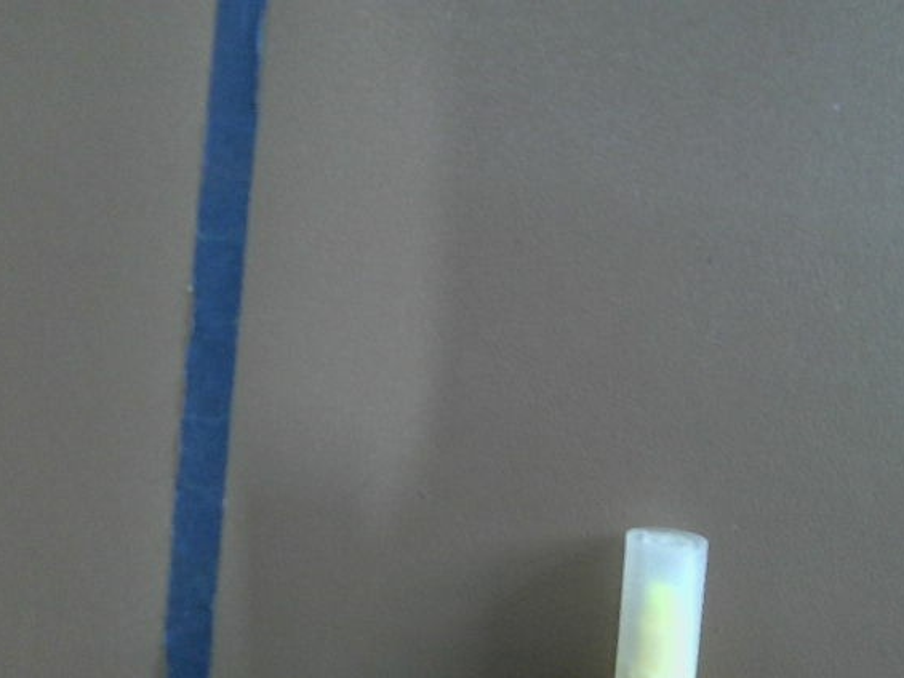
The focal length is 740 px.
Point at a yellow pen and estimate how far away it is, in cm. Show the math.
Location: (666, 560)
Edges: (618, 646), (698, 652)
Apparent size = √((698 − 618)² + (652 − 646)²) = 80 px
True size ≈ 1.6 cm
Depth = focal length × true size ÷ apparent size = 740 × 1.6 ÷ 80 = 14.8 cm
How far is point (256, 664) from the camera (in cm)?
15.2
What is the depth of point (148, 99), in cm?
14.4
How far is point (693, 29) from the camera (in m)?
0.14
